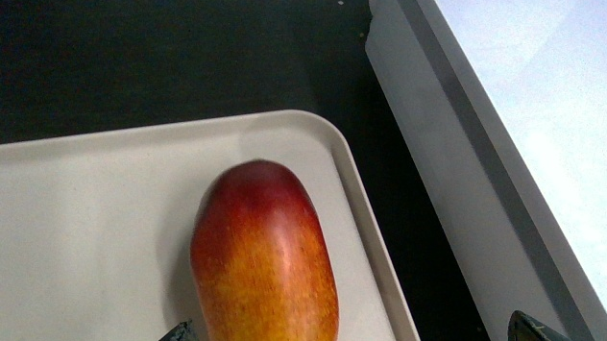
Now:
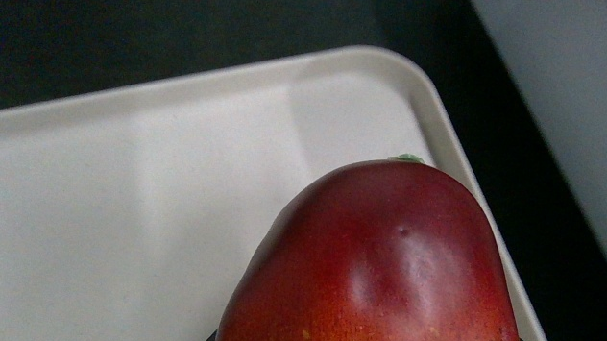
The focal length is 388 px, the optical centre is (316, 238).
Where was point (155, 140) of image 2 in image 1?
[134, 171]
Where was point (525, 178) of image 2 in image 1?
[410, 208]
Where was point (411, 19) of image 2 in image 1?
[335, 88]
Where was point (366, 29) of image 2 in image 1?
[301, 93]
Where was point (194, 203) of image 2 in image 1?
[163, 219]
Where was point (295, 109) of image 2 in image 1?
[244, 152]
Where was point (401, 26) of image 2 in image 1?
[327, 93]
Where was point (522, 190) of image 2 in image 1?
[406, 217]
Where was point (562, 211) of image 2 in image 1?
[434, 233]
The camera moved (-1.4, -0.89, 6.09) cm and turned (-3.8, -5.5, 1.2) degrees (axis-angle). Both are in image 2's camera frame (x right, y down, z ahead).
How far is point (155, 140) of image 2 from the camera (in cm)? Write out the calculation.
Match in image 1: (134, 171)
Lens distortion: small
Without the rotation = (134, 171) rotated by (3.8, 5.5, -1.2) degrees = (174, 151)
Parallax in x = 174 - 155 = 19 px
Pixels from centre = 174 - 316 = -142 px
Depth = (focal length · move right - pixels from centre · move ahead) / parallax = (388 · (-1.4) - (-142) · 6.09) / 19 = (-543.2 - (-864.78)) / 19 = 321.58 / 19 = 16.9 cm
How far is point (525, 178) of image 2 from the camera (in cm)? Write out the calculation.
Match in image 1: (410, 208)
Lens distortion: small
Without the rotation = (410, 208) rotated by (3.8, 5.5, -1.2) degrees = (450, 178)
Parallax in x = 450 - 525 = -75 px
Pixels from centre = 450 - 316 = 134 px
Depth = (focal length · move right - pixels from centre · move ahead) / parallax = (388 · (-1.4) - 134 · 6.09) / (-75) = (-543.2 - 816.06) / (-75) = -1359.26 / (-75) = 18.1 cm
